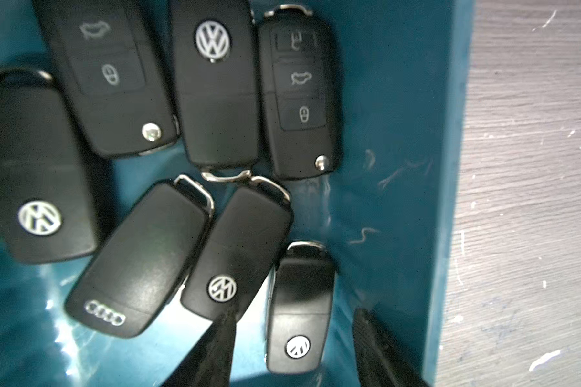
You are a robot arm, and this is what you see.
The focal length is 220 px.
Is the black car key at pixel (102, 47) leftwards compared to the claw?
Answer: yes
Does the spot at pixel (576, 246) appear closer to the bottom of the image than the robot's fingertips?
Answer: no
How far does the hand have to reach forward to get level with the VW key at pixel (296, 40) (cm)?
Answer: 3.9 cm
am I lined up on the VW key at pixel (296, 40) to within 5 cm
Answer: no
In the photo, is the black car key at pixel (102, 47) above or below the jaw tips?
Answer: above
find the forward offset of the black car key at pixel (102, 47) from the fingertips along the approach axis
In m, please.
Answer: 0.023 m
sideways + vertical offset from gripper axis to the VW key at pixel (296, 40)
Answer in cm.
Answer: 0.3 cm left, then 10.0 cm up
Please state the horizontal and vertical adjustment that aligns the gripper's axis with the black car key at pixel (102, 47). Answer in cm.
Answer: 6.8 cm left, then 9.7 cm up
